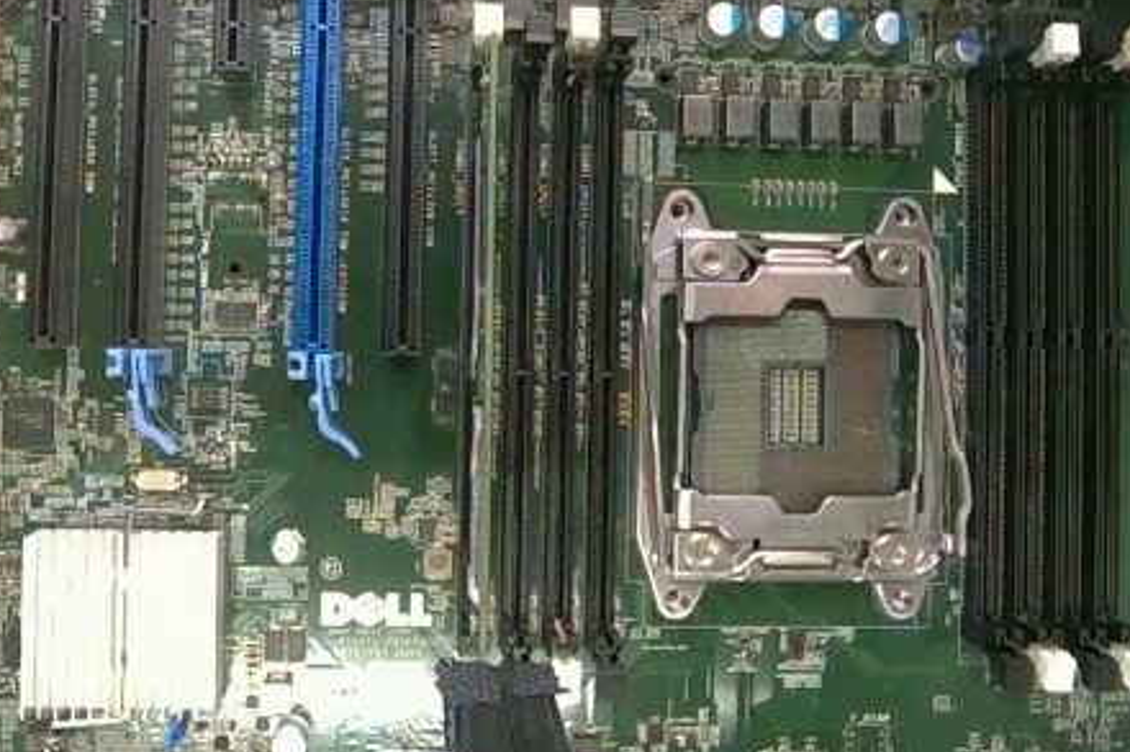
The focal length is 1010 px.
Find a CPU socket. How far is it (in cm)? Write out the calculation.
Location: (797, 460)
Opposite edges: (802, 580), (806, 233)
Size in the image = √((806 − 802)² + (580 − 233)²) = 347 px
Actual size ≈ 8.4 cm
Distance from the camera = focal length × actual size ÷ size in the image = 1010 × 8.4 ÷ 347 = 24.4 cm
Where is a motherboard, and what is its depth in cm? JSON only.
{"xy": [489, 232], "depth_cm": 24.1}
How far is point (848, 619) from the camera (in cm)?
24.6
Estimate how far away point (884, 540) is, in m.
0.243
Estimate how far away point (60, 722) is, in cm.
23.2
